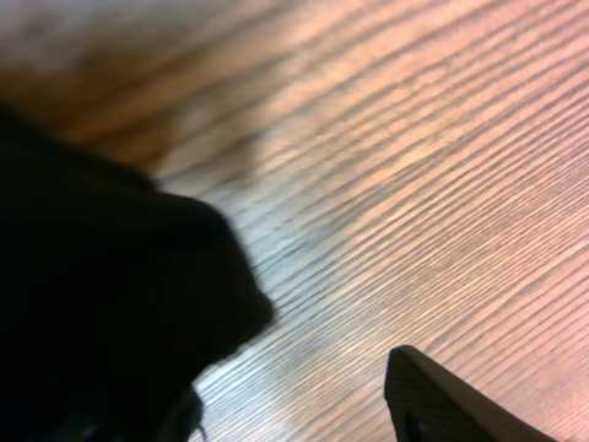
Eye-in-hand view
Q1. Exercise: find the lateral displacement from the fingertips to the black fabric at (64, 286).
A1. Roughly 5.9 cm left for the black fabric at (64, 286).

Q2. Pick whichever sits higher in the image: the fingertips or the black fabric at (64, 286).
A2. In the image, the black fabric at (64, 286) appears higher than the fingertips.

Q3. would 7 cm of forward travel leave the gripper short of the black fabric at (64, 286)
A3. Nope

